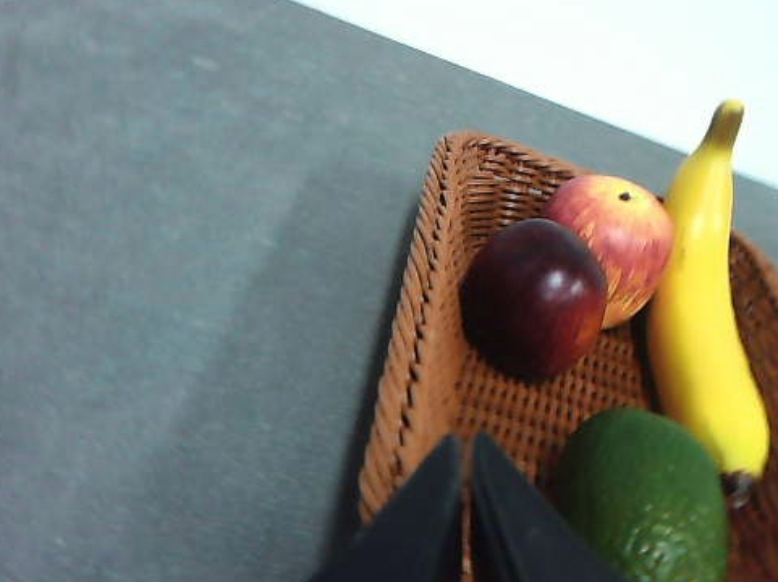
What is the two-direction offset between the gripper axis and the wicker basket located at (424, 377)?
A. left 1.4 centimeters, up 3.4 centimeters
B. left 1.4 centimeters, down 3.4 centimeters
B

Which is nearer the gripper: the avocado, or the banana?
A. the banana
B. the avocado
B

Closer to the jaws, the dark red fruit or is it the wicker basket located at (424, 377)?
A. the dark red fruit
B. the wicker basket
B

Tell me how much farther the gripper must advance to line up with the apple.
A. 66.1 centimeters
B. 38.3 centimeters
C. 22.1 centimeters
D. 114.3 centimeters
C

